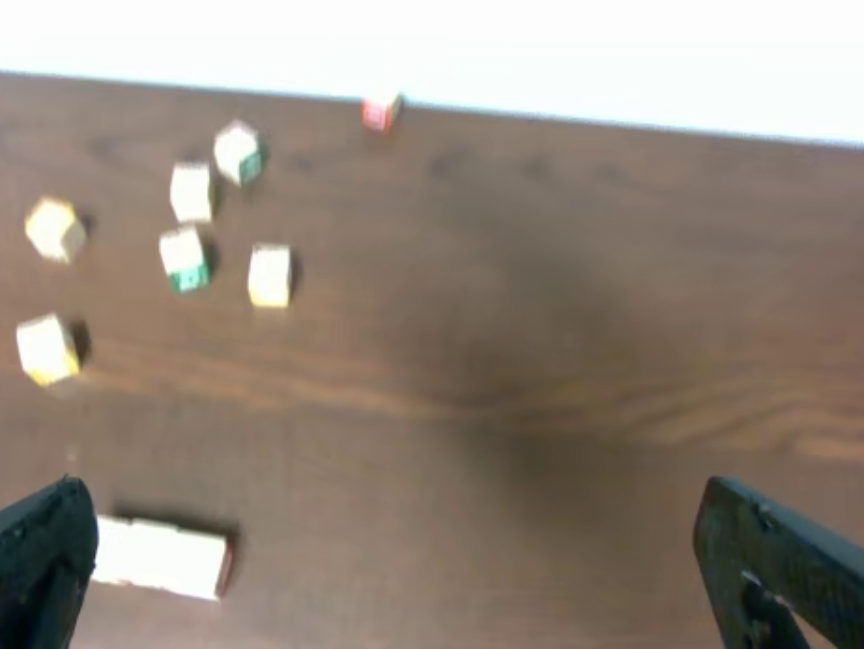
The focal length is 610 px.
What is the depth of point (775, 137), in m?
0.623
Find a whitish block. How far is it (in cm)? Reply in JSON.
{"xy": [152, 554], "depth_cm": 37.2}
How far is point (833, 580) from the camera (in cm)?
6.6
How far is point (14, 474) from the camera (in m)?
0.420
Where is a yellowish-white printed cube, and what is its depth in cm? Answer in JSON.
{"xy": [57, 230], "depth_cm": 49.3}
